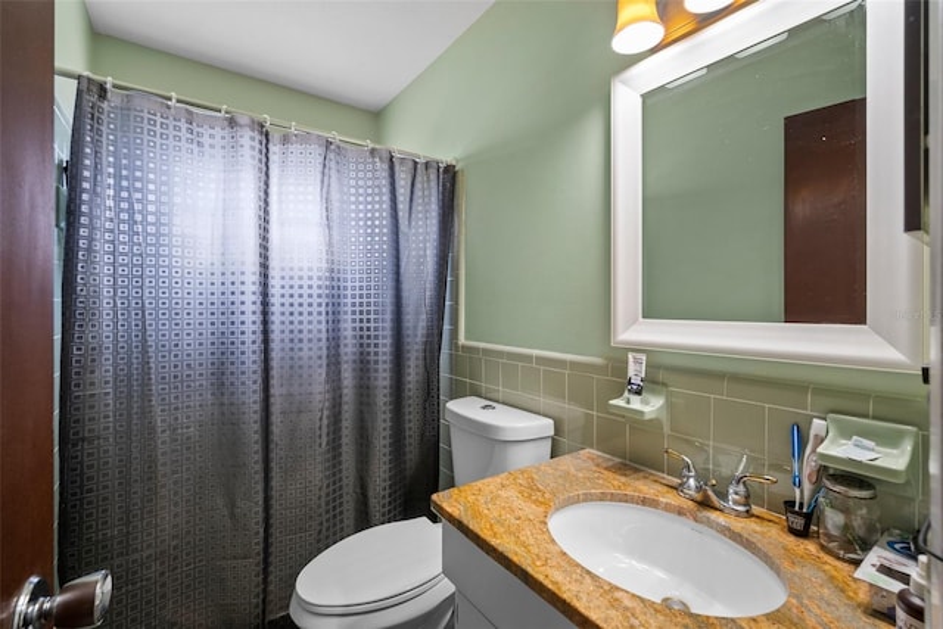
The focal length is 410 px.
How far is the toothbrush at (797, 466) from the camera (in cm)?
80.9
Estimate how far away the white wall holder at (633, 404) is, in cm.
105.2
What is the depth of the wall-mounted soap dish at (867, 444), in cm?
70.7
